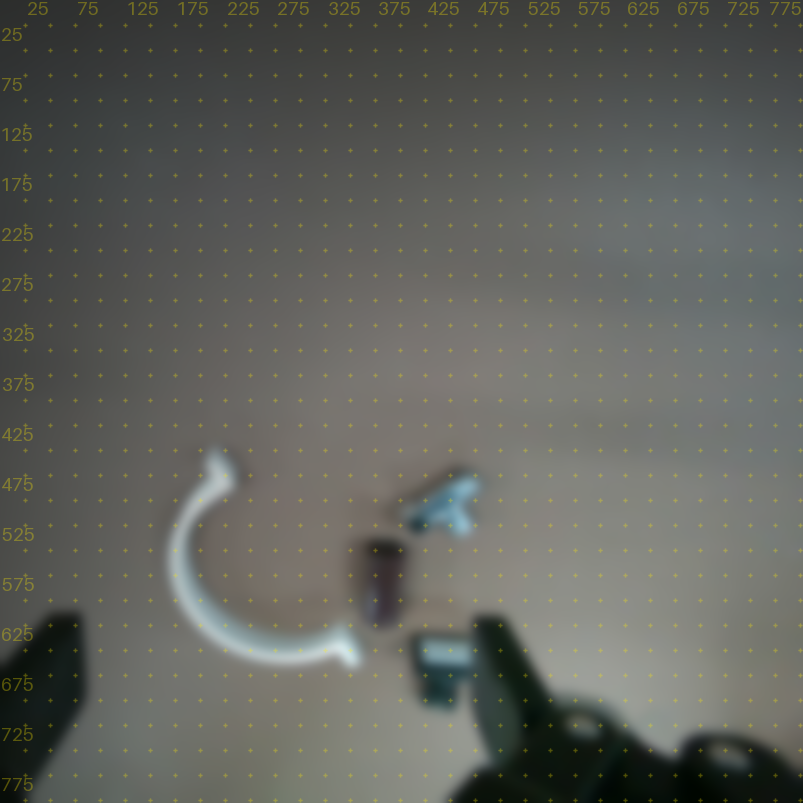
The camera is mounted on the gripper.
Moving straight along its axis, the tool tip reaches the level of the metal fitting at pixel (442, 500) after 30.1 cm.
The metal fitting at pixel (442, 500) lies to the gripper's right.
